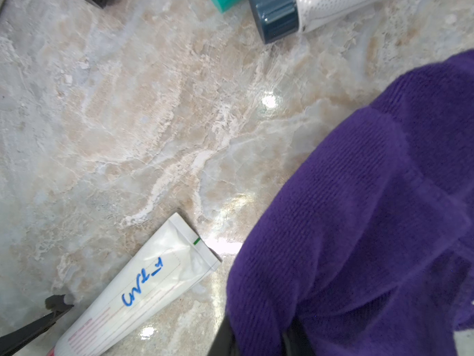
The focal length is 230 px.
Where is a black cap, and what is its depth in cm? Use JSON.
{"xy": [272, 0], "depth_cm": 11.0}
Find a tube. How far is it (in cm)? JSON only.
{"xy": [174, 260], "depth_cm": 17.9}
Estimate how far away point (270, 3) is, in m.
0.110
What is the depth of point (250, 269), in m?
0.079
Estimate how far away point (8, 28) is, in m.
0.159
